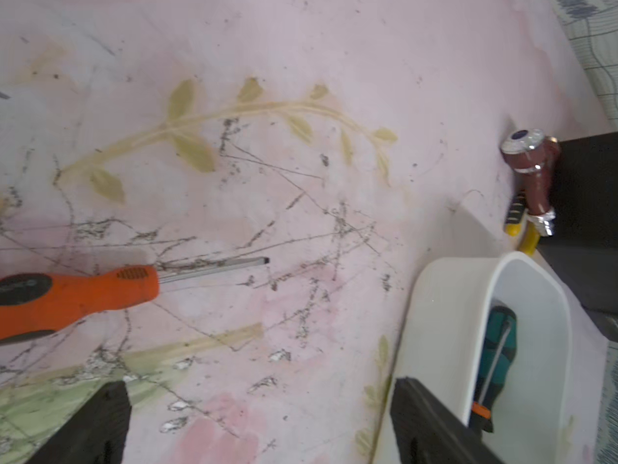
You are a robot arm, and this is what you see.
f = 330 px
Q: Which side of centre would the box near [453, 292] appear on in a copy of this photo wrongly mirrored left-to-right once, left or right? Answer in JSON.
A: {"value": "left"}
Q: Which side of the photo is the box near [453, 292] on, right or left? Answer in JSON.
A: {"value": "right"}
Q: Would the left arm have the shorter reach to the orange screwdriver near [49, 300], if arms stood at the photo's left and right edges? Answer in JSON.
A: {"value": "yes"}
